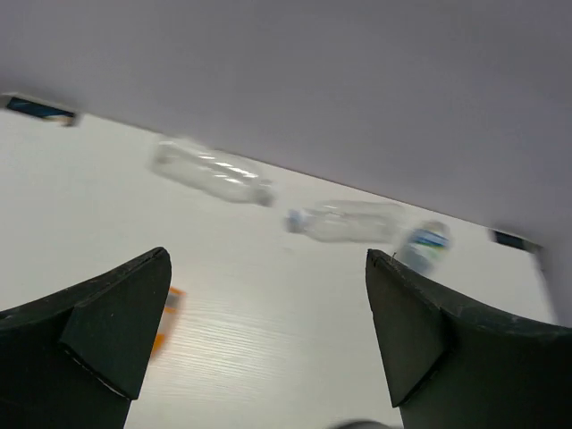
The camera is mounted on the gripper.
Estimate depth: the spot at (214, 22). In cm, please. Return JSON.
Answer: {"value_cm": 45}
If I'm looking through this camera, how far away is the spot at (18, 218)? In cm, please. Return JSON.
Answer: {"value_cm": 49}
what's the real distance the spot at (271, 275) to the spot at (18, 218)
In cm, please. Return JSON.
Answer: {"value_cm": 37}
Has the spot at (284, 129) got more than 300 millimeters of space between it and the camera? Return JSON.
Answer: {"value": true}
